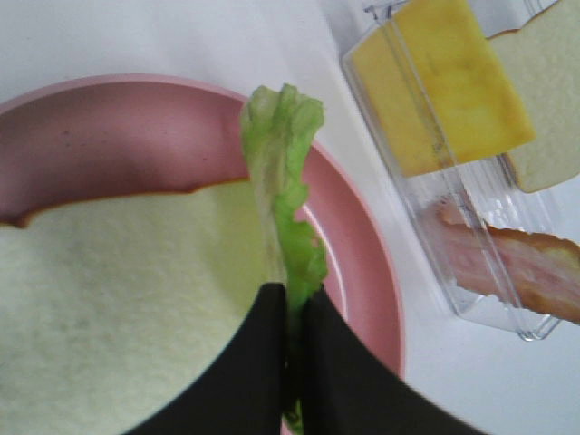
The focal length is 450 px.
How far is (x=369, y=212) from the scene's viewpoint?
213 mm

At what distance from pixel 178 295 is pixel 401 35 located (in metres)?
0.158

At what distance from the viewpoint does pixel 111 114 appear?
0.181 meters

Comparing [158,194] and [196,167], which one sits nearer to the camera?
[158,194]

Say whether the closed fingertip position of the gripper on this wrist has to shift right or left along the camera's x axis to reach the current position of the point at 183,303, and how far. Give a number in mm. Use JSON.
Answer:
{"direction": "left", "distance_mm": 40}

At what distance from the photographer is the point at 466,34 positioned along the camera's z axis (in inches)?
7.68

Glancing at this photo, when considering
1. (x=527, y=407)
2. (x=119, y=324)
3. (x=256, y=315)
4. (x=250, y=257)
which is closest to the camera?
(x=256, y=315)

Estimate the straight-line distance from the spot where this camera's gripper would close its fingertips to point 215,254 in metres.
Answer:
0.067

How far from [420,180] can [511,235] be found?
0.056 meters

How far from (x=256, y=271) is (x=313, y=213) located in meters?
0.049

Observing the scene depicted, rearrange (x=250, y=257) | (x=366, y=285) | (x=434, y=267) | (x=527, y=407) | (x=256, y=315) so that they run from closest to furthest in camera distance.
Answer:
(x=256, y=315) → (x=250, y=257) → (x=366, y=285) → (x=434, y=267) → (x=527, y=407)

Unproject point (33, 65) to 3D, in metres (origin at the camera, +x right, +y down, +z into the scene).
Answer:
(-0.106, -0.055, 0.188)

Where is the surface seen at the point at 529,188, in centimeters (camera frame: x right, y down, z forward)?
(16.3, -0.6, 30.5)

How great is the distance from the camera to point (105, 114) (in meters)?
0.179

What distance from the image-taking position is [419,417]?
6.2 cm

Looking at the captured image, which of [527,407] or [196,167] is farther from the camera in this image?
[527,407]

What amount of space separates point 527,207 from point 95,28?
0.977 feet

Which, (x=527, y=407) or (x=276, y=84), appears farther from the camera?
(x=527, y=407)

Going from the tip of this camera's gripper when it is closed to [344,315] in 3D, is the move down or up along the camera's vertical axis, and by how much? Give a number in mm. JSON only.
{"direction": "down", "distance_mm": 28}

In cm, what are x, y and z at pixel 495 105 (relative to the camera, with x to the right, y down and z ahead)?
(9.1, -4.0, 19.8)

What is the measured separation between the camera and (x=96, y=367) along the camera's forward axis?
0.515 feet

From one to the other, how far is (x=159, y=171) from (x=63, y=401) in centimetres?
9.4

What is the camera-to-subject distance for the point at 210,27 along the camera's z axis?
0.229 m

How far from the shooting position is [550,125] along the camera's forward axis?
282 millimetres

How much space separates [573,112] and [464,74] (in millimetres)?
115

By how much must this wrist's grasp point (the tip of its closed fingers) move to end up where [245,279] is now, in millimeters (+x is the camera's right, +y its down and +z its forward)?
(-18, 2, 63)

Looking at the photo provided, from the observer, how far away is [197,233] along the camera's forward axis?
0.586ft
